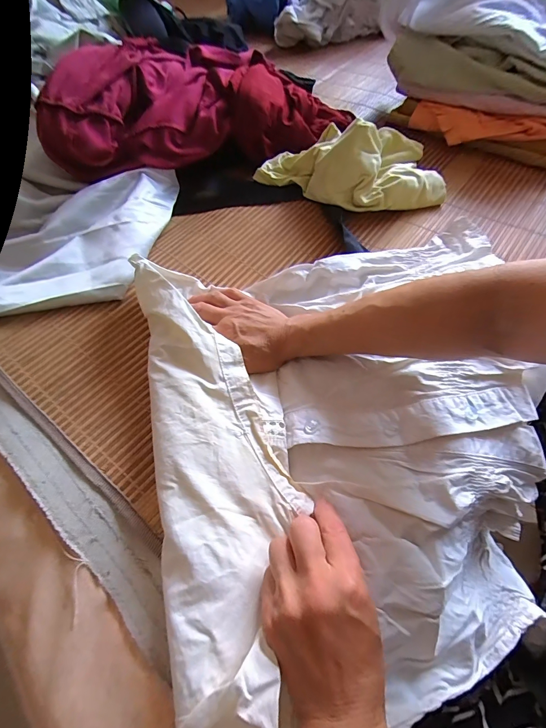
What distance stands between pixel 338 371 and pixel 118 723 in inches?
12.55

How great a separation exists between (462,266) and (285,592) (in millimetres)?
367

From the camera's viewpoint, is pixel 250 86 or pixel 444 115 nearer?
pixel 250 86

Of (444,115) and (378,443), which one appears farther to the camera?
(444,115)

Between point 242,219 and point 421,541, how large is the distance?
44.6 centimetres

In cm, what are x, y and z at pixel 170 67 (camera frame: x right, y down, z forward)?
(-15.6, -45.1, 50.4)

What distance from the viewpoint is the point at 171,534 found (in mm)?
253

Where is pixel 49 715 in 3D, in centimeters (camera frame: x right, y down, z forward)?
(-15.8, 24.9, 23.5)

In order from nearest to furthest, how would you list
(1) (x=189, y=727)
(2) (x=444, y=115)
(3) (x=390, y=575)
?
(1) (x=189, y=727) < (3) (x=390, y=575) < (2) (x=444, y=115)

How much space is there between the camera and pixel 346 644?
19.4cm

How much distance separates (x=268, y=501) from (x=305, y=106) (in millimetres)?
586

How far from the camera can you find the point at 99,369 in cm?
36.6

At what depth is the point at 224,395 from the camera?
30.8 cm

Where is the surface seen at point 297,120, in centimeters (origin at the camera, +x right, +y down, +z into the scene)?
(3.9, -38.2, 52.0)

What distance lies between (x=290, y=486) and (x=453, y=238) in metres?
0.36

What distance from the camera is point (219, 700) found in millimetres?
197

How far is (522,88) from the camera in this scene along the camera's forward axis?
0.48m

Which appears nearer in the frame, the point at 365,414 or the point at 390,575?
the point at 390,575

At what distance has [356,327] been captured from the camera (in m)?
0.30

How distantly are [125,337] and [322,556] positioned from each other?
308 mm

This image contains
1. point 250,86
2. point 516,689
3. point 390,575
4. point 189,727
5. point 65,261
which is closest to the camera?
point 189,727

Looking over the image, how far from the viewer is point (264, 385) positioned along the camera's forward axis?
35.2cm

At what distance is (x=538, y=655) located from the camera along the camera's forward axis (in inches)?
11.98
